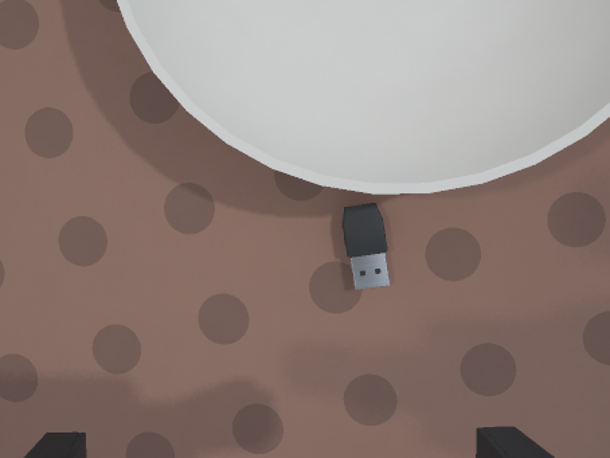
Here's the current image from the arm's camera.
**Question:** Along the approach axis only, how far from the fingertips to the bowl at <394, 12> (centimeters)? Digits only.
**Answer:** 9.5

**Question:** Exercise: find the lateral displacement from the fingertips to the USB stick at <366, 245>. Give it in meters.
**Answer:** 0.037 to the right

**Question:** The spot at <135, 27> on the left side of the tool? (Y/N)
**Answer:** Y

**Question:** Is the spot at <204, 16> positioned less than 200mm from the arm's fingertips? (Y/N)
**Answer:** Y

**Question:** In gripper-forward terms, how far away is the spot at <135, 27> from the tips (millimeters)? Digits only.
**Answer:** 65

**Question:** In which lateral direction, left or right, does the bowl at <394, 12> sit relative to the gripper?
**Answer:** right

